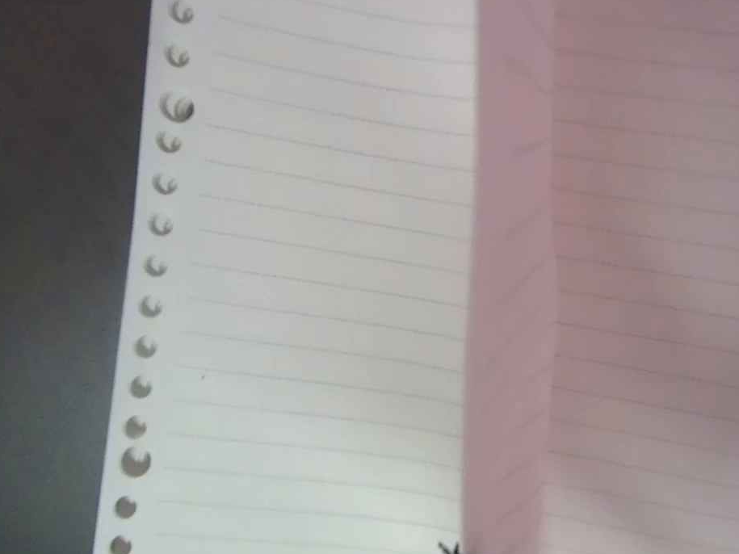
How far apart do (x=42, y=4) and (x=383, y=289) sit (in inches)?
4.00

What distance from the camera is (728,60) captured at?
117 millimetres

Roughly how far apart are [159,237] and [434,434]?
0.08m

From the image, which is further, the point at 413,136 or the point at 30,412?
the point at 30,412

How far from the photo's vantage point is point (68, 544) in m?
0.15

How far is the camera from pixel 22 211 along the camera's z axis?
5.82 inches

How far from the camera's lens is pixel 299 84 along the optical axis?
13.3cm

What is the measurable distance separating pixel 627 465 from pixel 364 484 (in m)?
0.07

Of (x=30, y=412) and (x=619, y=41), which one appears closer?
(x=619, y=41)

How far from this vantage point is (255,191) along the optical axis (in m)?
0.14

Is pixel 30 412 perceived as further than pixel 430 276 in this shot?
Yes

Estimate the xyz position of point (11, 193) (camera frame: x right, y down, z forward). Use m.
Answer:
(-0.083, -0.018, 0.148)

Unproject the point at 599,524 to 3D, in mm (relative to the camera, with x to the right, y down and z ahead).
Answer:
(58, 58, 128)

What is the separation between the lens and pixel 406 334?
13.0 cm

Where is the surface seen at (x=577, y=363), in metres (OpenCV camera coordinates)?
(0.052, 0.020, 0.128)

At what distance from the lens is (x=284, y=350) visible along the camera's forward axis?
13.5 centimetres

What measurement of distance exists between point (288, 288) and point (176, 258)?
0.090ft

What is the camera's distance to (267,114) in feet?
0.44

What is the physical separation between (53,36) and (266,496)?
0.11m

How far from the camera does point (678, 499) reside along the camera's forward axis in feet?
0.41

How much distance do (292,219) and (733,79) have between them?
0.11 meters
